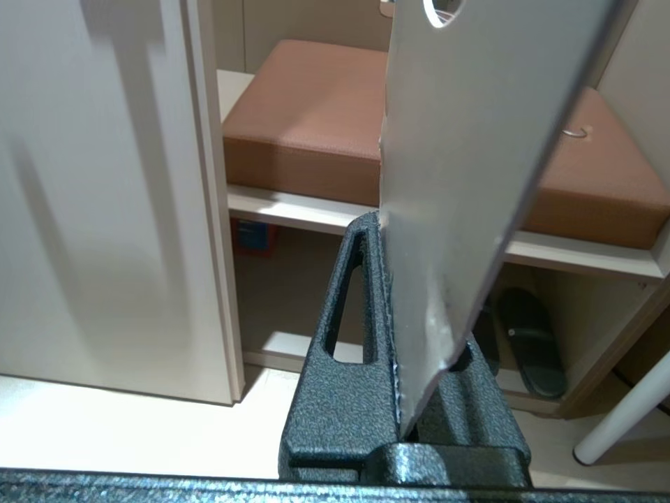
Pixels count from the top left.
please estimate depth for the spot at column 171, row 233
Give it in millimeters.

600mm

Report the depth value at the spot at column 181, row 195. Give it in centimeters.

55.8cm

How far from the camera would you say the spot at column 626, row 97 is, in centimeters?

82.3cm

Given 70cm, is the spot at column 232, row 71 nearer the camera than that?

No

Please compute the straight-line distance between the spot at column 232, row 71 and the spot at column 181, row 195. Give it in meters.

0.598m

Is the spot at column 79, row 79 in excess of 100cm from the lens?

No

